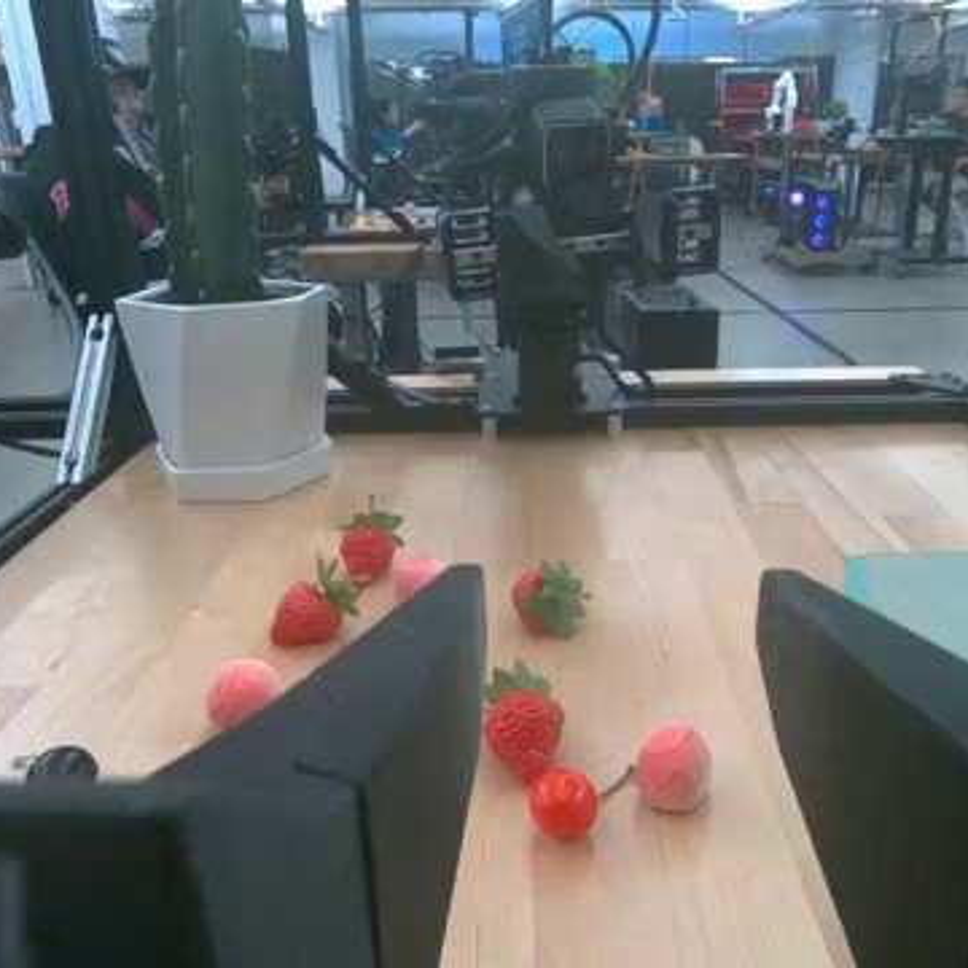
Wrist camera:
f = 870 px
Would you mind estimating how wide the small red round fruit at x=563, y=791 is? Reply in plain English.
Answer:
The width across the small red round fruit at x=563, y=791 works out to 2.5 cm.
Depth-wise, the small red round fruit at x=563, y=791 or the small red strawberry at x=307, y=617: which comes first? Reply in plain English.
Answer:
Of the small red round fruit at x=563, y=791 and the small red strawberry at x=307, y=617, nearest the camera position is the small red round fruit.
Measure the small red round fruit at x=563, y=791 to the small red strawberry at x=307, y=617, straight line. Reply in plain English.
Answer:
The straight-line distance between the small red round fruit at x=563, y=791 and the small red strawberry at x=307, y=617 is 18.4 cm.
